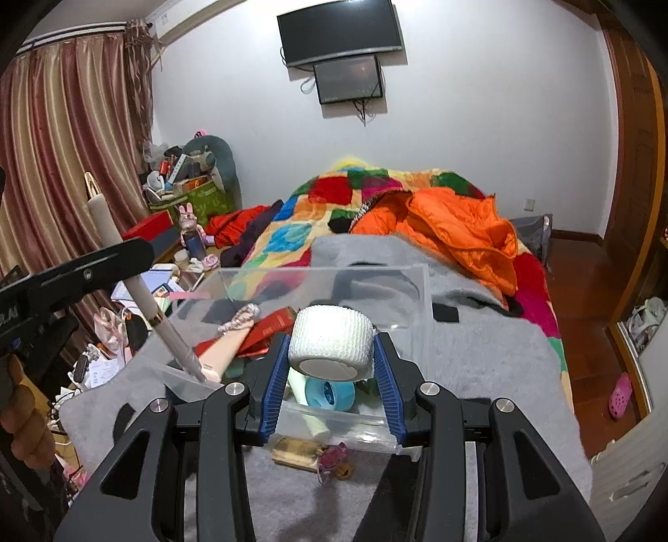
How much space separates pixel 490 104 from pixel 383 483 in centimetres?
185.3

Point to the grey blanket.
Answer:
(479, 334)

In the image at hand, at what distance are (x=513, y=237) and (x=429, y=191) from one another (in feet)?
0.68

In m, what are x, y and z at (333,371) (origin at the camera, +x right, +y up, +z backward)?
(0.002, -0.042, -0.109)

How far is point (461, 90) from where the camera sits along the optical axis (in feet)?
3.68

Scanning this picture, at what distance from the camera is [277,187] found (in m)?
1.85

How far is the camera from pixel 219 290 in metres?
0.32

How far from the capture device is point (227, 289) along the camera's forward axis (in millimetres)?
321

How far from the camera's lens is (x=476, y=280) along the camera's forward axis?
39.7cm

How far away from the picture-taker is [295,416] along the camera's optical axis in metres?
0.14

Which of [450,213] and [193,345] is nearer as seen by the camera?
[193,345]

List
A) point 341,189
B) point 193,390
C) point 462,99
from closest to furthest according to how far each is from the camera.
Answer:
point 193,390, point 341,189, point 462,99

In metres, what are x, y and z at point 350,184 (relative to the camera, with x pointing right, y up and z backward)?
(0.072, 0.320, -0.858)

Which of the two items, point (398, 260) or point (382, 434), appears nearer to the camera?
point (382, 434)

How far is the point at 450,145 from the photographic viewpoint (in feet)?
4.51

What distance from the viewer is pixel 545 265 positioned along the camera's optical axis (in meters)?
1.23

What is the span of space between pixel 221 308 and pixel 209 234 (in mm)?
1091

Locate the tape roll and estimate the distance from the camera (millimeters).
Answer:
(332, 344), 102 millimeters

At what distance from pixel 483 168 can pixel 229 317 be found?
5.795 feet

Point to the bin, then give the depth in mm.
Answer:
(411, 292), 254 mm
